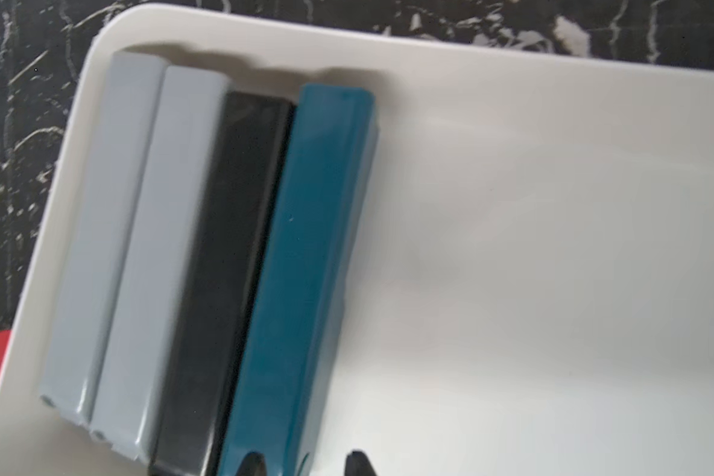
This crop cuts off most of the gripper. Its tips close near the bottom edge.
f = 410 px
What forward distance along the gripper's axis separates the fingertips from the shallow white plastic storage box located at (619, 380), in centimetres? Tell me briefly.

Roughly 4.2 cm.

State whether the shallow white plastic storage box appears left or right of the gripper. Tell me briefly.

Right, as far as I can tell.

